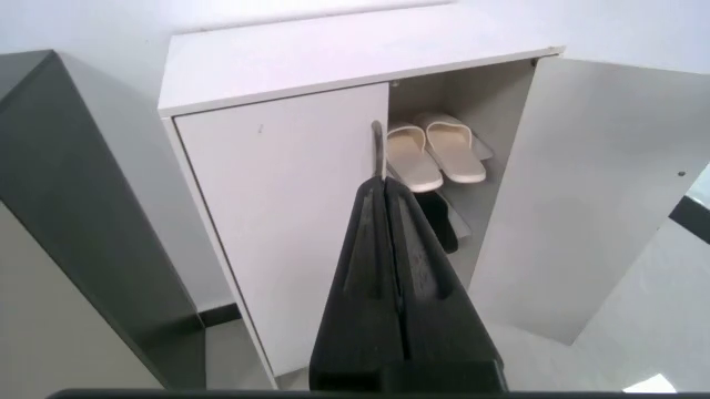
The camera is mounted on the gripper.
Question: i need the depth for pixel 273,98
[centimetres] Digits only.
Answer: 43.0

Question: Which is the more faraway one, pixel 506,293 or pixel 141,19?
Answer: pixel 506,293

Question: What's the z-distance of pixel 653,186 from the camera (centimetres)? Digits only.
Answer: 62.7

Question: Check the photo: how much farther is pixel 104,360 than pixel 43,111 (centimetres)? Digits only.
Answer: 12.0

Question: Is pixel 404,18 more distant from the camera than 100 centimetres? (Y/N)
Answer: N

